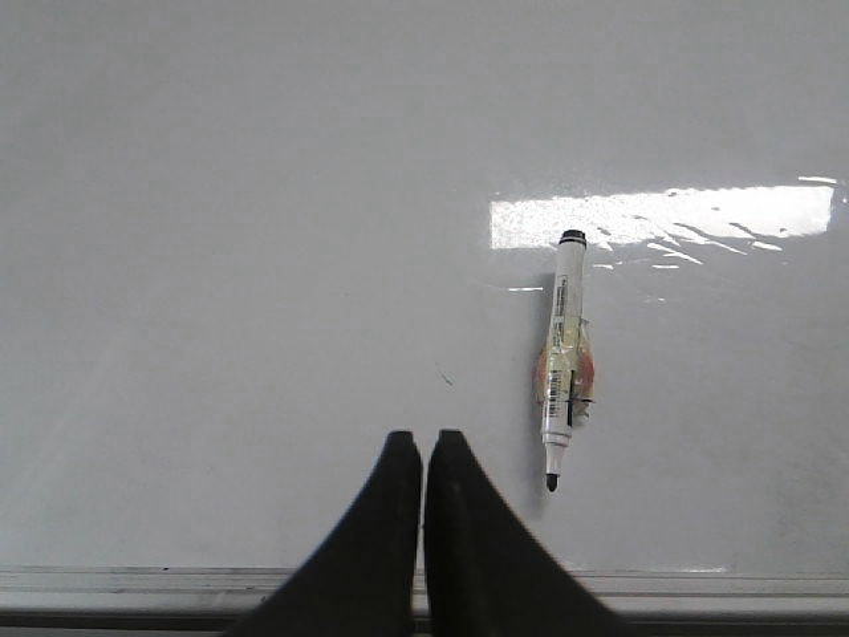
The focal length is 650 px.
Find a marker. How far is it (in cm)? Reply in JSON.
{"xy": [561, 351], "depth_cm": 33.1}
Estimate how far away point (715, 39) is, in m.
0.456
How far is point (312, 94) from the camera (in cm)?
43.7
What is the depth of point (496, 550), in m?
0.077
